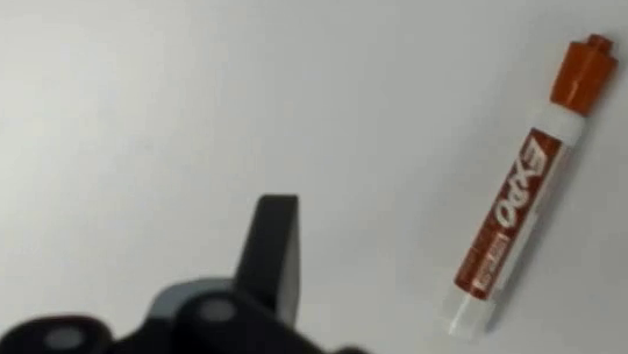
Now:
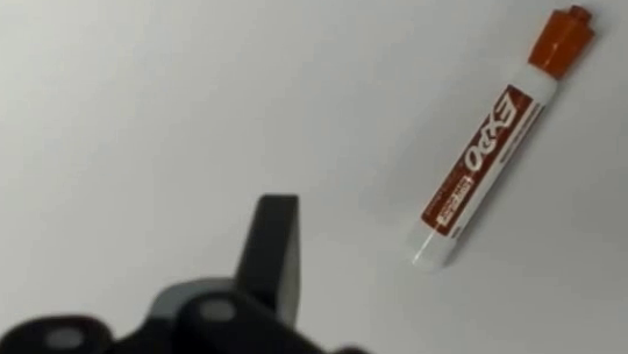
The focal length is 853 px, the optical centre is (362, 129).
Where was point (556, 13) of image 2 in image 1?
[573, 45]
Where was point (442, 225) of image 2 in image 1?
[479, 288]
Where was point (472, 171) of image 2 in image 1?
[505, 227]
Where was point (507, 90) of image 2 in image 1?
[532, 134]
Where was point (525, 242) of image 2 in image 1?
[573, 298]
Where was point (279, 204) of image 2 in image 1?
on the gripper
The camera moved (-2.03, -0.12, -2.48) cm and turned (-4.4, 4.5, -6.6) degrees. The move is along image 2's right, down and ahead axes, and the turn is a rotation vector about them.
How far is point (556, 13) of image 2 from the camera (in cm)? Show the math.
In image 1: (573, 45)
Lens distortion: small
With the camera's turn undone = (573, 45) rotated by (4.4, -4.5, 6.6) degrees = (517, 1)
Disparity in x = 517 - 556 = -39 px
Pixels from centre = 517 - 362 = 155 px
Depth = (focal length * move right - pixels from centre * move ahead) / disparity = (853 * (-2.03) - 155 * (-2.48)) / (-39) = (-1731.59 - (-384.4)) / (-39) = -1347.19 / (-39) = 34.5 cm
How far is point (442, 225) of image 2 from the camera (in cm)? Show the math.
In image 1: (479, 288)
Lens distortion: small
With the camera's turn undone = (479, 288) rotated by (4.4, -4.5, 6.6) degrees = (396, 229)
Disparity in x = 396 - 442 = -46 px
Pixels from centre = 396 - 362 = 34 px
Depth = (focal length * move right - pixels from centre * move ahead) / disparity = (853 * (-2.03) - 34 * (-2.48)) / (-46) = (-1731.59 - (-84.32)) / (-46) = -1647.27 / (-46) = 35.8 cm
